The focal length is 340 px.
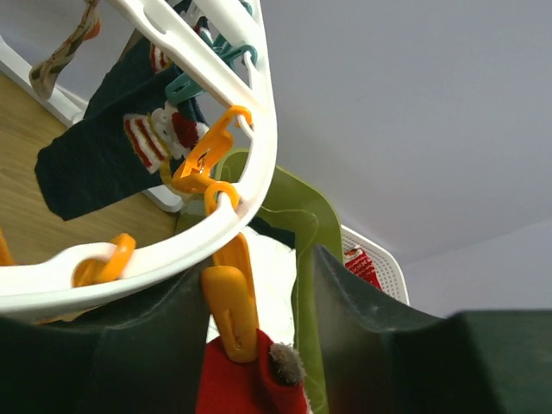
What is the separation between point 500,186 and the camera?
682mm

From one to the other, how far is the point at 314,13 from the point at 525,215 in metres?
0.651

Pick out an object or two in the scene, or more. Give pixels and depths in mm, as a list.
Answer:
- orange clip (231, 315): 129 mm

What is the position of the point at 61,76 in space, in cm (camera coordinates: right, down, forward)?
(-34.5, -21.5, 53.1)

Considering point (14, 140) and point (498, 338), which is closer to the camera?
point (498, 338)

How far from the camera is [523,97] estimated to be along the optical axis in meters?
0.520

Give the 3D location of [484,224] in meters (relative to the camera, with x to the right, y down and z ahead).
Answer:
(0.484, 0.032, 0.786)

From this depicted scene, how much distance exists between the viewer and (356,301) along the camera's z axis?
0.084 m

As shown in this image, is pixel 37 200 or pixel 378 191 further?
pixel 378 191

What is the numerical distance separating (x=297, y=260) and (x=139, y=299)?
595 millimetres

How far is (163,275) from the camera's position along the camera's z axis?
103mm

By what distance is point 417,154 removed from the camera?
0.630m

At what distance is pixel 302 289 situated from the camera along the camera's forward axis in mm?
640

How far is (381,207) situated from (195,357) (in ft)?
2.316

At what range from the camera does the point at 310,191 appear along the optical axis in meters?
0.627

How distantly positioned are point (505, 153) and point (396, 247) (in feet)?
1.187

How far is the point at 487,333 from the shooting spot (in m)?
0.032

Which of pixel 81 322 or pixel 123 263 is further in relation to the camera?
pixel 123 263
